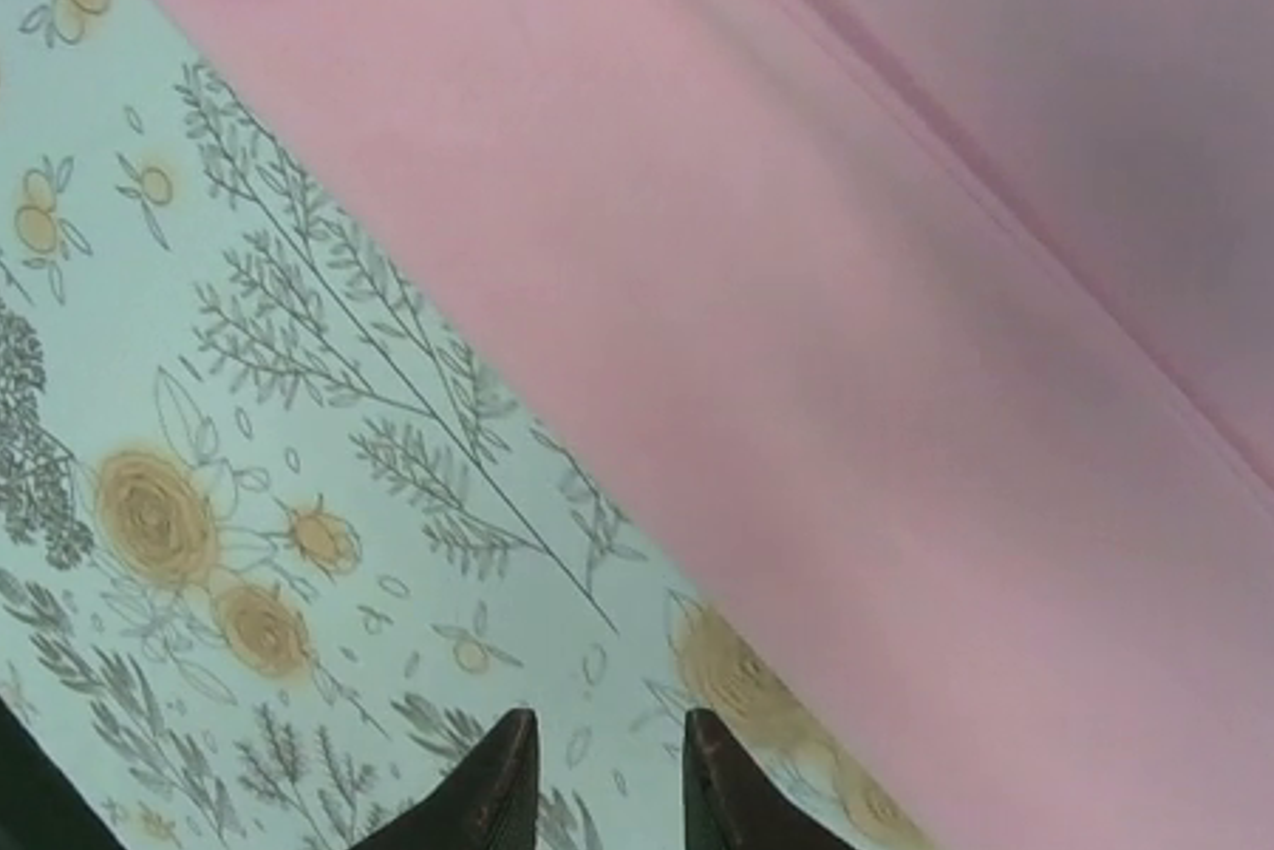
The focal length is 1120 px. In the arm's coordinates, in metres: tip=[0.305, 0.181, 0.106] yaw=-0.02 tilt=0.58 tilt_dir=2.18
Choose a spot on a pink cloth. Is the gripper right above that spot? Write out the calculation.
Pink cloth: at (1017, 279)
Going straight down, the gripper lands at: (781, 511)
Error right in the picture ≈ 0.040 m
Error up in the picture ≈ 0.049 m
Picture right, in the arm's axes = (cos(yaw), sin(yaw)) = (cos(-0.02), sin(-0.02)) = (1.000, -0.020)
Picture up, in the arm's axes = (-sin(yaw), cos(yaw)) = (0.020, 1.000)
Move = error right * picture right + error up * picture up = 0.040 * (1.000, -0.020) + 0.049 * (0.020, 1.000) = (0.041, 0.048) m
Goal = tip + move = (0.305, 0.181) + (0.041, 0.048) = (0.346, 0.229) m
Length of the move = sqrt(0.041^2 + 0.048^2) = 0.063 m
Lined up (within 0.02 m)? 0.063 >= 0.02, so no
